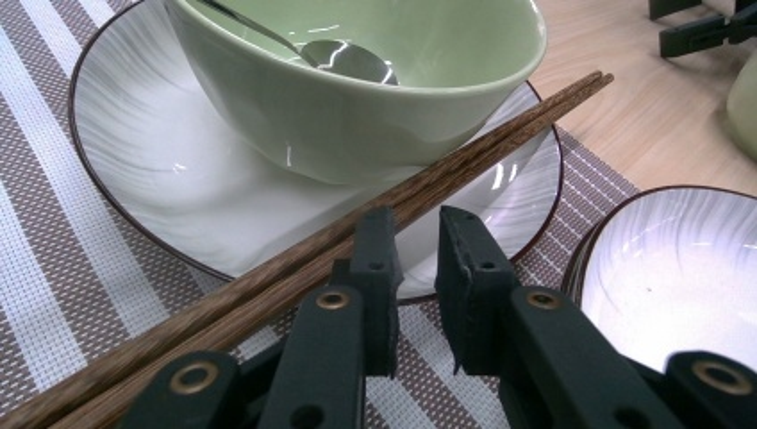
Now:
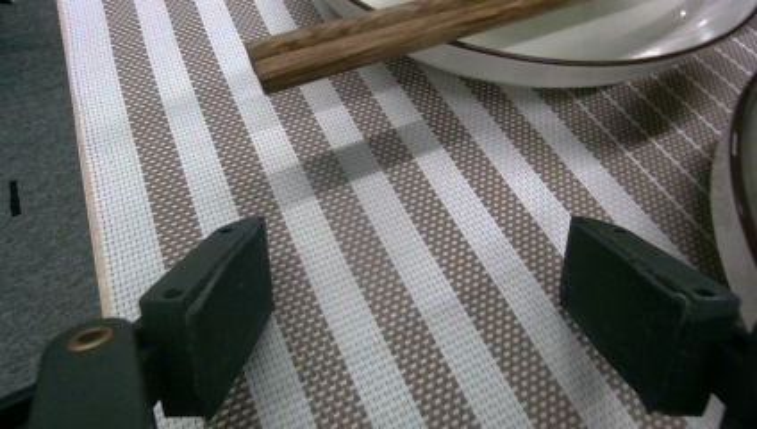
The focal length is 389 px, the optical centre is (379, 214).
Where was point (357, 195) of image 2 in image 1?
out of view
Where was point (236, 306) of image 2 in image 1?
on the gripper
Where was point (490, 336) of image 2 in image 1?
out of view
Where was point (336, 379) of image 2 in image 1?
out of view
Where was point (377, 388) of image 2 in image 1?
out of view
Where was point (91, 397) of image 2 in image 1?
on the gripper
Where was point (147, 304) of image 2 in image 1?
on the gripper
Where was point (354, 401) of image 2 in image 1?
out of view
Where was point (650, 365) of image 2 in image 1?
on the gripper
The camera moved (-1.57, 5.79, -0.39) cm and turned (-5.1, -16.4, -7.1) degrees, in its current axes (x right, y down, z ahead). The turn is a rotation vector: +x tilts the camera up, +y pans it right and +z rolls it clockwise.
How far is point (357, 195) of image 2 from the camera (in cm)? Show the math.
Match in image 1: out of view, so can't triangulate
Estimated depth ≈ 11.9 cm
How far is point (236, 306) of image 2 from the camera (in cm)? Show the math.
Match in image 1: it moves with the camera, so can't triangulate
Estimated depth ≈ 7.2 cm
